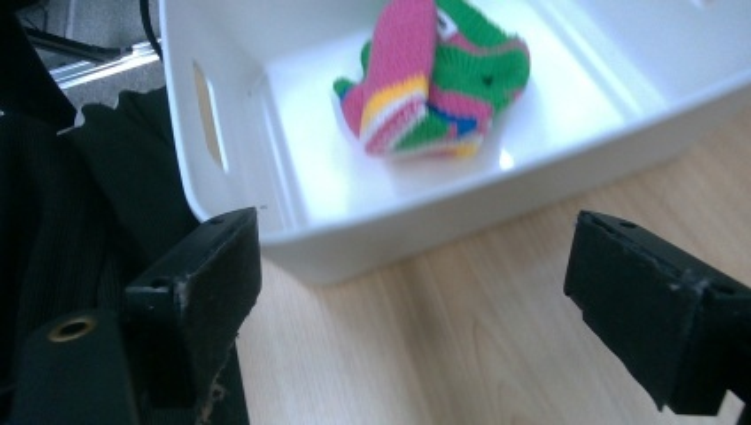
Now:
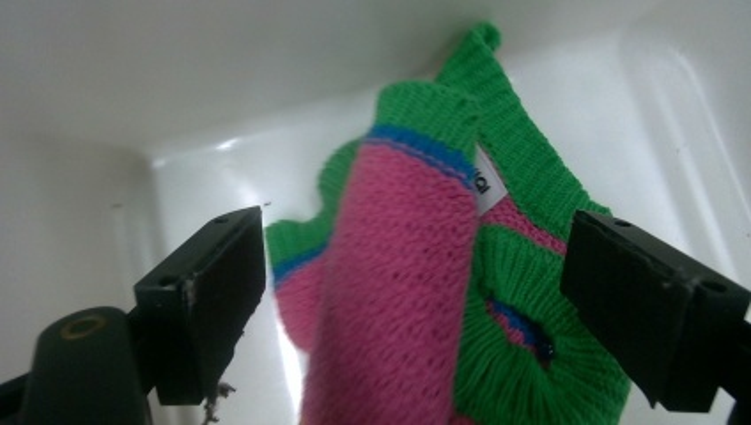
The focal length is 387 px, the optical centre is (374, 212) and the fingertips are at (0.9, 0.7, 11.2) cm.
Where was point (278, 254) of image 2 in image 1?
[341, 89]
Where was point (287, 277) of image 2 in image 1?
[348, 94]
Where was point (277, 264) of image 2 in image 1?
[341, 92]
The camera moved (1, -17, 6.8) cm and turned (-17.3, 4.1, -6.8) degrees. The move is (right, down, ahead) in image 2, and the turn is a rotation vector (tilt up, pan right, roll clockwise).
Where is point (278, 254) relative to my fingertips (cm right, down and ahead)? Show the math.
Match in image 1: (341, 89)
Lens distortion: small
With the camera's turn undone = (341, 89) rotated by (17.3, -4.1, 6.8) degrees = (330, -66)
Shift in y = -66 - 254 = -320 px
Pixels from centre = -66 - 212 = -278 px
Depth = (focal length * move down - pixels from centre * move ahead) / shift = (387 * (-17) - (-278) * 6.8) / (-320) = (-6579 - (-1890.4)) / (-320) = -4688.6 / (-320) = 14.7 cm
Right of the camera = (x - centre x) * depth / focal length = (278 - 374) * 14.7 / 387 = -3.6 cm
Down from the camera = (y - centre y) * depth / focal length = (254 - 212) * 14.7 / 387 = 1.6 cm
Offset = (right, down, depth) - fingertips = (-3.6, 1.6, 14.7) - (0.9, 0.7, 11.2) = (-4.5, 0.9, 3.5) cm
Would the fingertips close on that exact spot? no
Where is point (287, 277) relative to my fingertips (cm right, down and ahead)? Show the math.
Match in image 1: (348, 94)
Lens distortion: small
With the camera's turn undone = (348, 94) rotated by (17.3, -4.1, 6.8) degrees = (338, -57)
Shift in y = -57 - 277 = -334 px
Pixels from centre = -57 - 212 = -269 px
Depth = (focal length * move down - pixels from centre * move ahead) / shift = (387 * (-17) - (-269) * 6.8) / (-334) = (-6579 - (-1829.2)) / (-334) = -4749.8 / (-334) = 14.2 cm
Right of the camera = (x - centre x) * depth / focal length = (287 - 374) * 14.2 / 387 = -3.2 cm
Down from the camera = (y - centre y) * depth / focal length = (277 - 212) * 14.2 / 387 = 2.4 cm
Offset = (right, down, depth) - fingertips = (-3.2, 2.4, 14.2) - (0.9, 0.7, 11.2) = (-4.1, 1.7, 3.0) cm
Would the fingertips close on that exact spot? no
